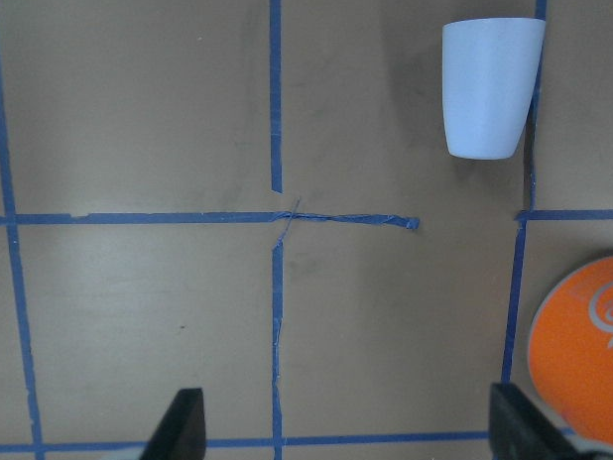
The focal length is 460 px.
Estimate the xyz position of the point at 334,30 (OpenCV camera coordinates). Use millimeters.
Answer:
(25, -175, 402)

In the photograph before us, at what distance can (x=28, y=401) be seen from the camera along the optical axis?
0.459 m

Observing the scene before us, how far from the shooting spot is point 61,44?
0.395 metres

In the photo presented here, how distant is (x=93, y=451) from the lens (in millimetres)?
472

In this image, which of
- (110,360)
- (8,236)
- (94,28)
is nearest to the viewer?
(94,28)

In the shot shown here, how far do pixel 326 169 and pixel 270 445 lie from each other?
0.958 ft

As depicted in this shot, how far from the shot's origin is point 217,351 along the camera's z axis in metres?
0.456

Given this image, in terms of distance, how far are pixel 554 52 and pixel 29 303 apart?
542 mm

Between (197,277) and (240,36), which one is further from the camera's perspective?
(197,277)

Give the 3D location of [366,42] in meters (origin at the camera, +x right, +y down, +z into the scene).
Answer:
(0.053, -0.165, 0.405)

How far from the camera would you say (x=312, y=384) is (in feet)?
1.534

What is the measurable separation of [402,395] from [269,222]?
226mm

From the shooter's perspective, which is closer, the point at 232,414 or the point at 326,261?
the point at 326,261

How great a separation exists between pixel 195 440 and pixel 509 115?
33.2 cm

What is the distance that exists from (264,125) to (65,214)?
0.656 ft

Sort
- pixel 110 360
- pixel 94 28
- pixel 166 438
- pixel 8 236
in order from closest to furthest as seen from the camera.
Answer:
pixel 166 438 → pixel 94 28 → pixel 8 236 → pixel 110 360

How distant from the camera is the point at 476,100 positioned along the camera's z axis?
360 millimetres

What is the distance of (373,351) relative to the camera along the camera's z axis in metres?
0.463

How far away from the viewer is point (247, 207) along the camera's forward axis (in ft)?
1.408

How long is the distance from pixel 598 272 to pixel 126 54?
0.466 m

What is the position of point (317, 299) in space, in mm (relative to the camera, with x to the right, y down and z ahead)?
(11, 68, 450)

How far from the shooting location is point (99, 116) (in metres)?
0.408

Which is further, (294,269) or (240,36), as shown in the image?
(294,269)
